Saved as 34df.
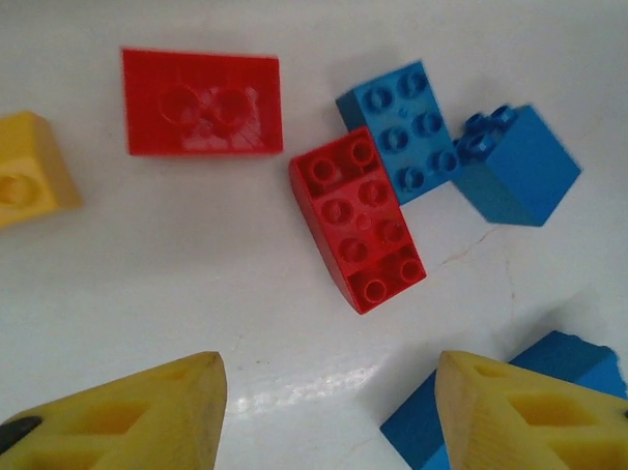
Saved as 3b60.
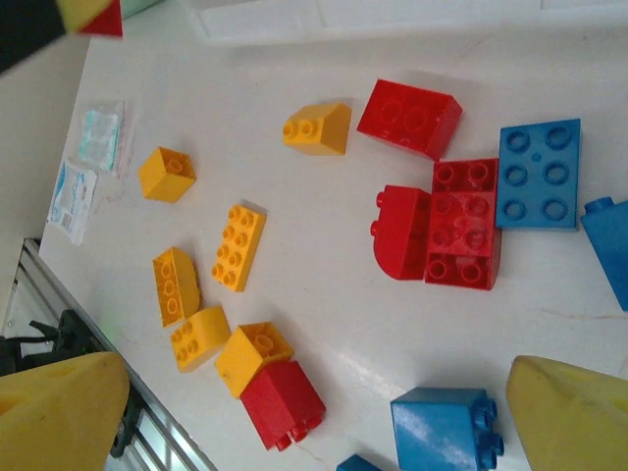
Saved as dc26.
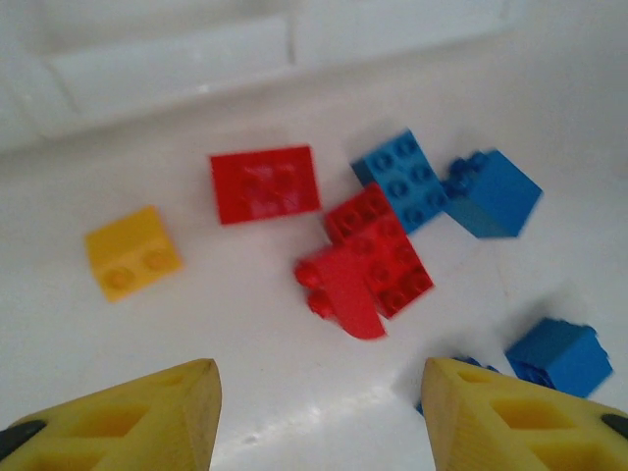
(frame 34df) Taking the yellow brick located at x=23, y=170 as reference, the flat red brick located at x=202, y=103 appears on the right side in the photo.
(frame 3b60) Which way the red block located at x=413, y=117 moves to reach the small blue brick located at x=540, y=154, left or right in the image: right.
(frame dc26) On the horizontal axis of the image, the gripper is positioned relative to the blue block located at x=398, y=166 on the left.
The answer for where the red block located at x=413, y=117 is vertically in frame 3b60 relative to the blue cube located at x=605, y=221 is up.
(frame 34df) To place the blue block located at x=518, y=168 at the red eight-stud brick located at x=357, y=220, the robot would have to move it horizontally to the left in the image.
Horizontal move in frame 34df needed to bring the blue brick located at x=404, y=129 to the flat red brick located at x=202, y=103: left.
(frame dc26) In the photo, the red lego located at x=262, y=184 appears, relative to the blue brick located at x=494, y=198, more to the left.
